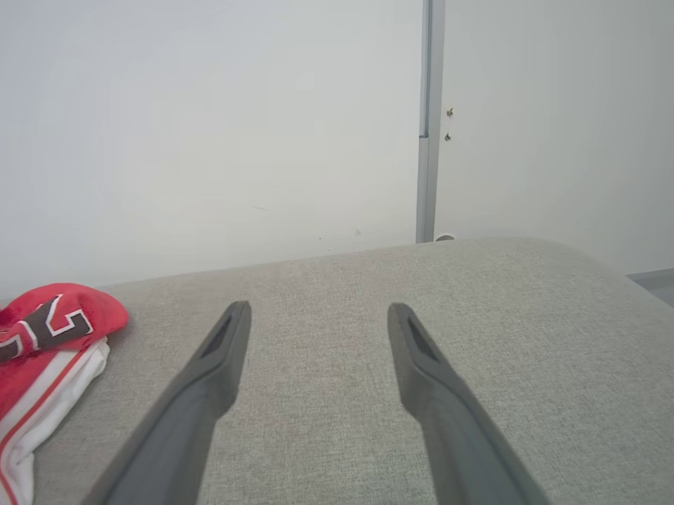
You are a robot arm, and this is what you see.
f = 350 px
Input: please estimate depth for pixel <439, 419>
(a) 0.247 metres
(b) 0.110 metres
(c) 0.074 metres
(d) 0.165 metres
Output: c
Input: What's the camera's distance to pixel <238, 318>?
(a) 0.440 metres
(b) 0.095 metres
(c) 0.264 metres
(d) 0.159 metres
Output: b
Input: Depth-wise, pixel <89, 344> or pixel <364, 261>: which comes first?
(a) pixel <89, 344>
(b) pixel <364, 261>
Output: a
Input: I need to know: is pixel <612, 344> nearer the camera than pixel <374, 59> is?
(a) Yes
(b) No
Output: a
